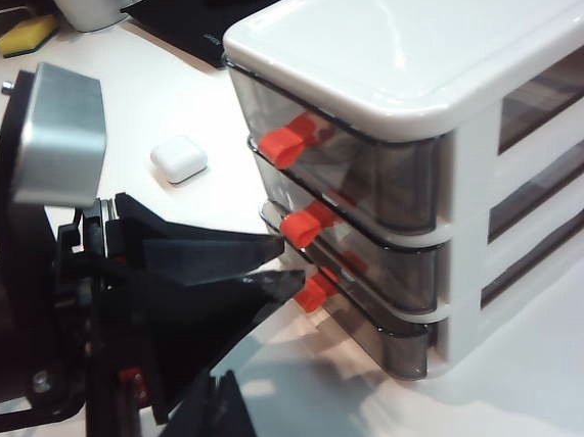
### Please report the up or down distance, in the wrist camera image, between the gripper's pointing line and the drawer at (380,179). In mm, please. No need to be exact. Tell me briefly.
Nudge it 4 mm up.

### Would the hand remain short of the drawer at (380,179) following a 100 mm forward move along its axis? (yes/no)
No

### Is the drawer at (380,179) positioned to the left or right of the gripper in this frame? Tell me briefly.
Should be right.

